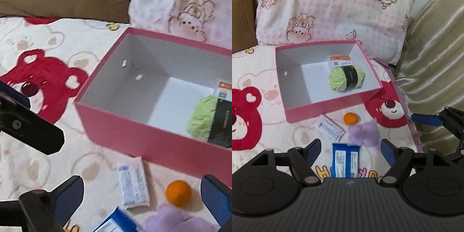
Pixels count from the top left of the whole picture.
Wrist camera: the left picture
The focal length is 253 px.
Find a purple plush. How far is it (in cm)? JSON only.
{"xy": [180, 227], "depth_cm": 31.2}
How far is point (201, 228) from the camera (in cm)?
30.9
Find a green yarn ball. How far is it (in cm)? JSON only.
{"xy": [224, 125], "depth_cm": 36.5}
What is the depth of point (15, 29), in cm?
66.4
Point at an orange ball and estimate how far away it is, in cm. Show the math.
Pixel: (178, 193)
Edge pixels: (165, 190), (192, 196)
Size in the image = √((192 − 165)² + (196 − 190)²) = 28 px
Real size ≈ 3.9 cm
Distance from the camera = focal length × real size ÷ size in the image = 253 × 3.9 ÷ 28 = 35.2 cm
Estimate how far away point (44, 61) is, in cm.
56.7
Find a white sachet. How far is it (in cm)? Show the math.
Pixel: (132, 186)
Edge pixels: (118, 184), (147, 179)
Size in the image = √((147 − 118)² + (184 − 179)²) = 29 px
Real size ≈ 4.3 cm
Distance from the camera = focal length × real size ÷ size in the image = 253 × 4.3 ÷ 29 = 37.5 cm
